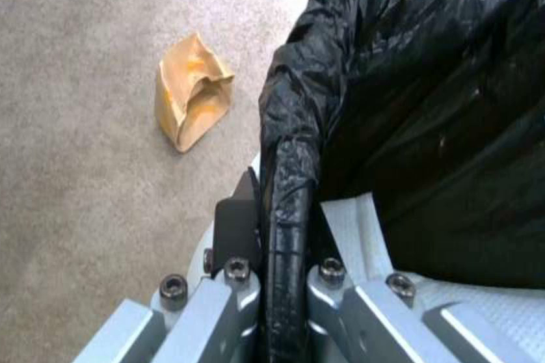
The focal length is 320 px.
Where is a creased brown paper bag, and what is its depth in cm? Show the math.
Location: (194, 81)
Opposite edges: (156, 118), (221, 61)
Apparent span = sqrt((221 - 156)^2 + (118 - 61)^2) = 86 px
True span: about 14.3 cm
Distance from the camera = focal length * true span / apparent span = 320 * 14.3 / 86 = 53.2 cm
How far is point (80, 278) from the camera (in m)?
0.43
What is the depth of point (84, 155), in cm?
51.1
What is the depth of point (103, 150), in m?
0.52
